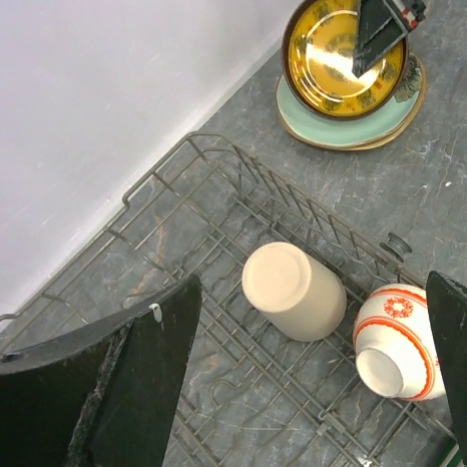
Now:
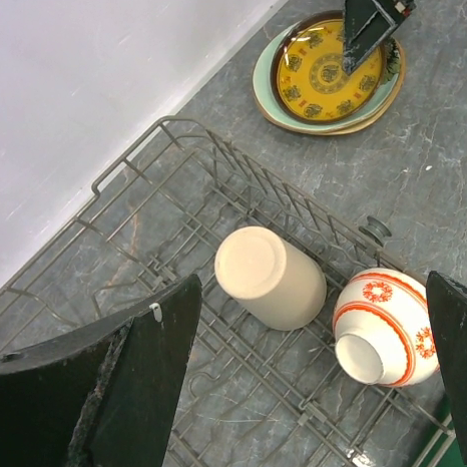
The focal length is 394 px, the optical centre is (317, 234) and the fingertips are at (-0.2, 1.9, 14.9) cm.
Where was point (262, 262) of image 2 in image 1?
[288, 277]
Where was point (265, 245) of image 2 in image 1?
[290, 260]
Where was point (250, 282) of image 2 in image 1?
[276, 295]
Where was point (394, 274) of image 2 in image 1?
[414, 290]
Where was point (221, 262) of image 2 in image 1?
[248, 275]
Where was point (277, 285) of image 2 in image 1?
[302, 299]
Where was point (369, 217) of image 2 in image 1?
[390, 234]
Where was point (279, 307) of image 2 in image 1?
[301, 318]
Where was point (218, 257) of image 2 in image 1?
[246, 270]
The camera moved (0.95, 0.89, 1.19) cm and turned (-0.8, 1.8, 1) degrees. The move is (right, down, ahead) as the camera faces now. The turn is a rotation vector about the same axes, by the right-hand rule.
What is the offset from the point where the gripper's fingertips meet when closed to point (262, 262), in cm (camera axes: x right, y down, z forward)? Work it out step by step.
In image 1: (288, 277)
Lens distortion: small
Corrected for the turn = (288, 277) rotated by (0.8, -1.8, -1) degrees = (276, 272)
Parallax in x = 276 - 262 = 14 px
Pixels from centre = 276 - 317 = -41 px
Depth = (focal length * move right - pixels from centre * move ahead) / parallax = (394 * 0.95 - (-41) * 1.19) / 14 = (374.3 - (-48.79)) / 14 = 423.09 / 14 = 30.2 cm
Right of the camera = (x - centre x) * depth / focal length = (262 - 317) * 30.2 / 394 = -4.2 cm
Down from the camera = (y - centre y) * depth / focal length = (262 - 234) * 30.2 / 394 = 2.1 cm
Offset = (right, down, depth) - fingertips = (-4.2, 2.1, 30.2) - (-0.2, 1.9, 14.9) = (-4.0, 0.2, 15.3) cm
Between the fingers? no
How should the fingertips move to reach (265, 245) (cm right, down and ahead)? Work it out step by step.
In image 1: (290, 260)
Lens distortion: small
Corrected for the turn = (290, 260) rotated by (0.8, -1.8, -1) degrees = (278, 255)
Parallax in x = 278 - 265 = 13 px
Pixels from centre = 278 - 317 = -39 px
Depth = (focal length * move right - pixels from centre * move ahead) / parallax = (394 * 0.95 - (-39) * 1.19) / 13 = (374.3 - (-46.41)) / 13 = 420.71 / 13 = 32.4 cm
Right of the camera = (x - centre x) * depth / focal length = (265 - 317) * 32.4 / 394 = -4.3 cm
Down from the camera = (y - centre y) * depth / focal length = (245 - 234) * 32.4 / 394 = 0.9 cm
Offset = (right, down, depth) - fingertips = (-4.3, 0.9, 32.4) - (-0.2, 1.9, 14.9) = (-4.1, -1.0, 17.5) cm
Between the fingers? no
